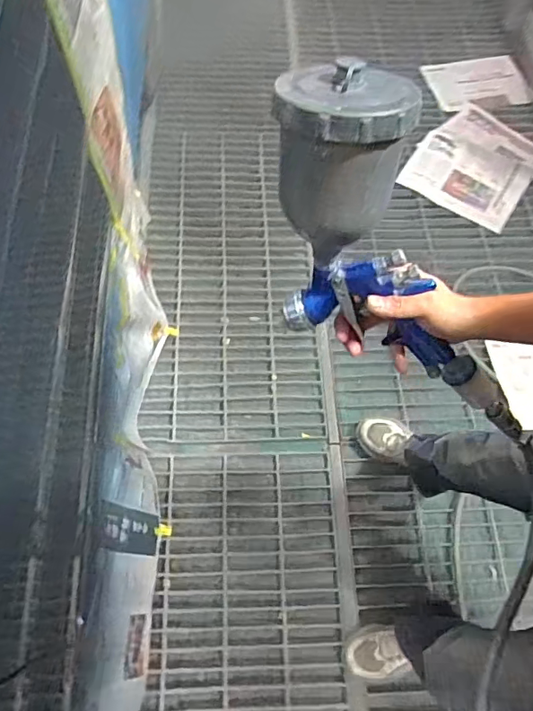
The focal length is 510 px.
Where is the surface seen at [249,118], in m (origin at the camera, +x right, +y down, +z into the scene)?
(-0.060, -0.851, 1.825)

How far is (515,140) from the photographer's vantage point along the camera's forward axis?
1798 millimetres

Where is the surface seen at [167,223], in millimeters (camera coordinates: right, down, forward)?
(-319, -425, 1629)

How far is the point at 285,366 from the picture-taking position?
56.95 inches

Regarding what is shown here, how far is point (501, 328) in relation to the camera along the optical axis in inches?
19.39

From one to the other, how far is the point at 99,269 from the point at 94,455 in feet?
1.180

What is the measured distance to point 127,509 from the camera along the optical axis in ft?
3.502

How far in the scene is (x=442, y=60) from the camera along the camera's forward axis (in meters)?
2.078

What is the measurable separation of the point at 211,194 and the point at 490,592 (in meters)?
1.403

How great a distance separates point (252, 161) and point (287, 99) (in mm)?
1514

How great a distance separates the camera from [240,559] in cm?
122.7

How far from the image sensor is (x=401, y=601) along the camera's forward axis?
1.200m

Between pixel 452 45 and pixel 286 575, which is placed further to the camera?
pixel 452 45

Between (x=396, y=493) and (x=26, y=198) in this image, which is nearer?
(x=26, y=198)

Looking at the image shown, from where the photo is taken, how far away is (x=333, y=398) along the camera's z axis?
1397 mm

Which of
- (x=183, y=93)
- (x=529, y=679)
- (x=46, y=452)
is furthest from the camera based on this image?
(x=183, y=93)

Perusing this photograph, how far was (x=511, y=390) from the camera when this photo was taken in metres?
1.440

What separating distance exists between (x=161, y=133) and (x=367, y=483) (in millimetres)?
1382

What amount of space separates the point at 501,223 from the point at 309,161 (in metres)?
1.582

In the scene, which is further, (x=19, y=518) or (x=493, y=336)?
(x=19, y=518)

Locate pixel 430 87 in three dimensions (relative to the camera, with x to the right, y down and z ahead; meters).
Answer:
(0.597, -0.977, 1.848)

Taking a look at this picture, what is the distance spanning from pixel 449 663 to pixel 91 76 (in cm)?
110.8

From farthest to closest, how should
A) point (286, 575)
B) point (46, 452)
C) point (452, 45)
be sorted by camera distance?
point (452, 45) → point (286, 575) → point (46, 452)
